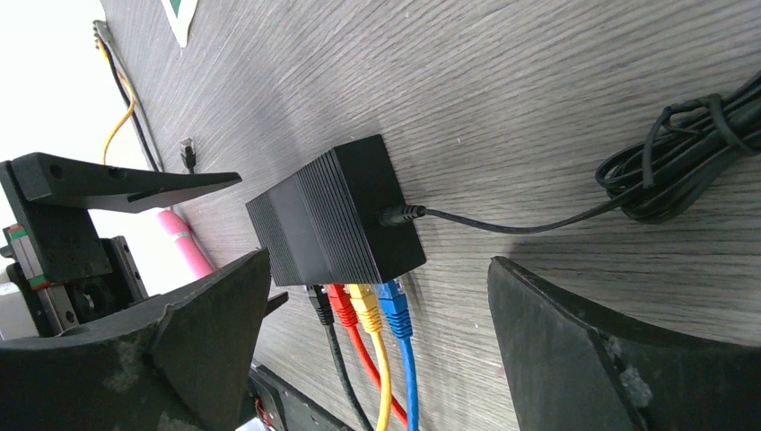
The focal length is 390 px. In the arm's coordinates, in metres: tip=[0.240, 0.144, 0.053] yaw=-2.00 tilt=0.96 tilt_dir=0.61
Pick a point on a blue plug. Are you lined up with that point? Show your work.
Blue plug: pixel (395, 310)
Spot straight below the gripper: (446, 230)
Offset right in the picture ≈ -0.014 m
Offset up in the picture ≈ -0.045 m
Picture right, in the arm's axes = (cos(yaw), sin(yaw)) = (cos(-2.00), sin(-2.00)) = (-0.416, -0.909)
Picture up, in the arm's axes = (-sin(yaw), cos(yaw)) = (0.909, -0.416)
Move = offset right × picture right + offset up × picture up = -0.014 × (-0.416, -0.909) + (-0.045) × (0.909, -0.416) = (-0.035, 0.031) m
New position = tip + move = (0.240, 0.144) + (-0.035, 0.031) = (0.205, 0.175) m
Length of the move = √((-0.035)² + 0.031²) = 0.047 m
Lined up (within 0.02 m)? 0.047 ≥ 0.02, so no
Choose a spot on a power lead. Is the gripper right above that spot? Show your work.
Power lead: pixel (504, 230)
Spot straight below the gripper: (446, 230)
Offset right in the picture ≈ 0.029 m
Offset up in the picture ≈ 0.012 m
Picture right, in the arm's axes = (cos(yaw), sin(yaw)) = (cos(-2.00), sin(-2.00)) = (-0.416, -0.909)
Picture up, in the arm's axes = (-sin(yaw), cos(yaw)) = (0.909, -0.416)
Move = offset right × picture right + offset up × picture up = 0.029 × (-0.416, -0.909) + 0.012 × (0.909, -0.416) = (-0.001, -0.031) m
New position = tip + move = (0.240, 0.144) + (-0.001, -0.031) = (0.239, 0.113) m
Length of the move = √((-0.001)² + (-0.031)²) = 0.031 m
Lined up (within 0.02 m)? 0.031 ≥ 0.02, so no
